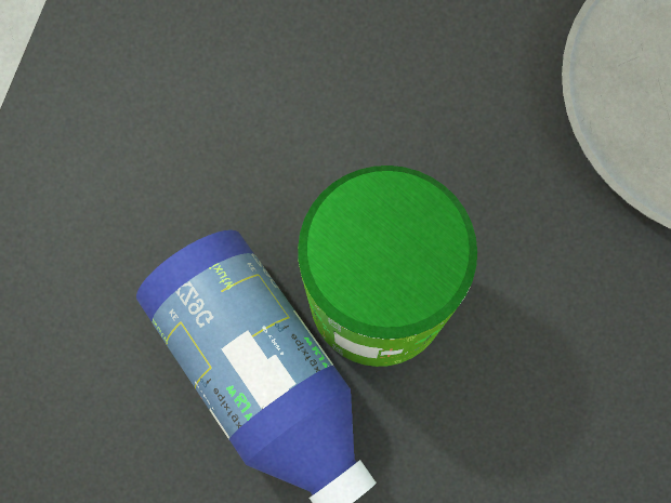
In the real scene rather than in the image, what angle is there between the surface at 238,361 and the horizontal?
Approx. 9 degrees.
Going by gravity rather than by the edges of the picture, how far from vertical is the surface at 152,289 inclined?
Approx. 50 degrees.
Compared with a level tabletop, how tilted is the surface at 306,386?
Approx. 27 degrees.
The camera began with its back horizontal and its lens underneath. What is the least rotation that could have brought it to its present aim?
Approx. 15 degrees.
